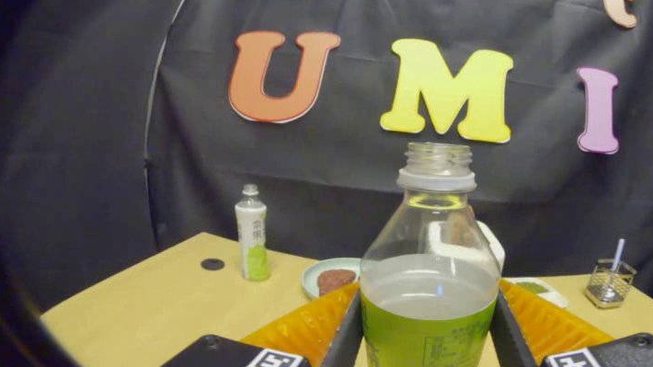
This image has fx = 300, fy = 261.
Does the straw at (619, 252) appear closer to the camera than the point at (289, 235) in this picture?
Yep.
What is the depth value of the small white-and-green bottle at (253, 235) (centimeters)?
54.7 cm.
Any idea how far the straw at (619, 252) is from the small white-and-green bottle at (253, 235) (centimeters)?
76.6 cm.
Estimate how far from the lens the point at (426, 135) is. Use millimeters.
692 mm.
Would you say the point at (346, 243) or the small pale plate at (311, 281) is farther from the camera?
The point at (346, 243).
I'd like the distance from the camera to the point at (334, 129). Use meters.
0.737 m.
